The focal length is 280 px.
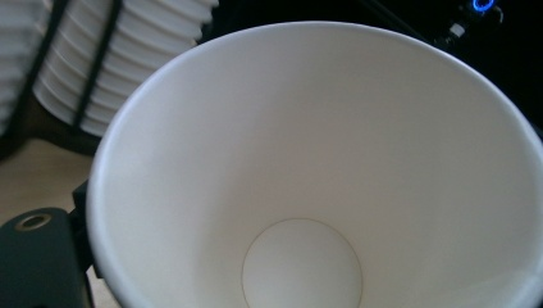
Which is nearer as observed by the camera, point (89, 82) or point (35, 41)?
point (35, 41)

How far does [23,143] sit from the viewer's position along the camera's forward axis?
0.602ft

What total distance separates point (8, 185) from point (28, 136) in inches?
1.57

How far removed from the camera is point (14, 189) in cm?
16.3

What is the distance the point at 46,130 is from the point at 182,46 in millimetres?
113

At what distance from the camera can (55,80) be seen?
0.192 meters

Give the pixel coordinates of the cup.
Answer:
(307, 159)

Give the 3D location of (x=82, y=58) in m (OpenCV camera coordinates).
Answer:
(-0.124, -0.063, 0.182)

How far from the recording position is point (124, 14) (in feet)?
0.558

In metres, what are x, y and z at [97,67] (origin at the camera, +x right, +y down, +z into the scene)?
(-0.113, -0.056, 0.179)

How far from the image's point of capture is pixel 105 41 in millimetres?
170

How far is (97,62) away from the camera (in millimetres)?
177

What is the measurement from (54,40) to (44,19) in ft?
0.035

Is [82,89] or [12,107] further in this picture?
[82,89]

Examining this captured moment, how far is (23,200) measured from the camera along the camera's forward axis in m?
0.162

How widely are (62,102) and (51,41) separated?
2.50 inches

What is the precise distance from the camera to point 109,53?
181 mm

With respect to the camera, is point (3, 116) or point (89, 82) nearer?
point (3, 116)
